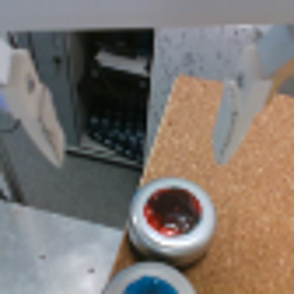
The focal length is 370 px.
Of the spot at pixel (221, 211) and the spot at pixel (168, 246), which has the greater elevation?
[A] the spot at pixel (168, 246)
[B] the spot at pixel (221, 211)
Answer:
A
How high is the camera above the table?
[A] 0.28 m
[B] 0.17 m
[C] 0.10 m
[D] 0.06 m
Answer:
A
